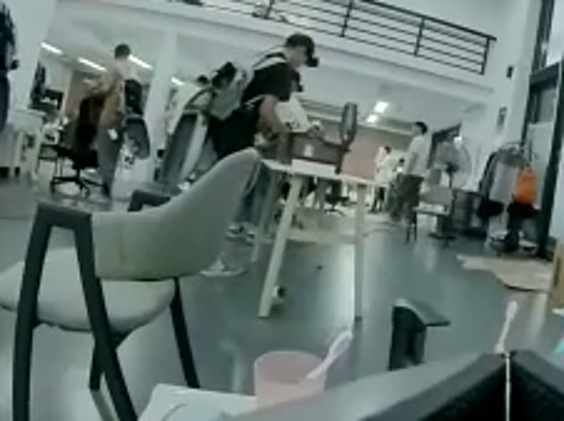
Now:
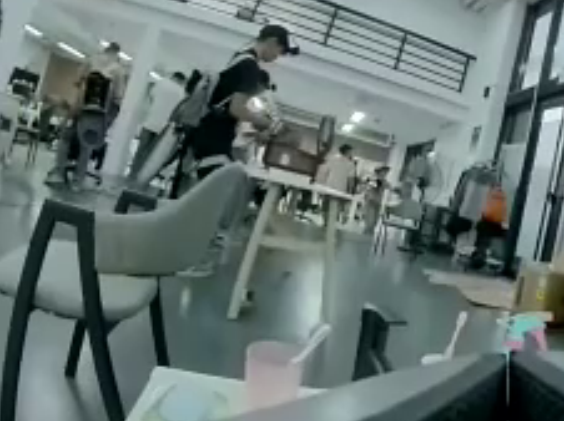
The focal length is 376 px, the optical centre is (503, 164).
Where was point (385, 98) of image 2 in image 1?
[407, 85]
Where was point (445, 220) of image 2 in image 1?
[475, 204]
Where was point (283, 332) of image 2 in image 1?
[316, 329]
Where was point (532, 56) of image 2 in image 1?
[554, 32]
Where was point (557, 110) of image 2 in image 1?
out of view
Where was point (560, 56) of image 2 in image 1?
out of view
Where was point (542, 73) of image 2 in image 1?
out of view
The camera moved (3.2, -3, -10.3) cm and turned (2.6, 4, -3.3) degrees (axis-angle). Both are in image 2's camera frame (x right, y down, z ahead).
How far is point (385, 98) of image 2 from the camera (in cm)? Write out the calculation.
In image 1: (407, 85)
Lens distortion: small
Corrected for the turn = (407, 85) rotated by (-2.6, -4, 3.3) degrees = (384, 95)
Shift in y = 95 − 98 = -3 px, too small to triangulate
Estimated depth ≈ 614.7 cm
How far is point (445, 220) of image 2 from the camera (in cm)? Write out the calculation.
In image 1: (475, 204)
Lens distortion: small
Corrected for the turn = (475, 204) rotated by (-2.6, -4, 3.3) degrees = (445, 219)
Shift in y = 219 − 220 = -1 px, too small to triangulate
Estimated depth ≈ 566.4 cm
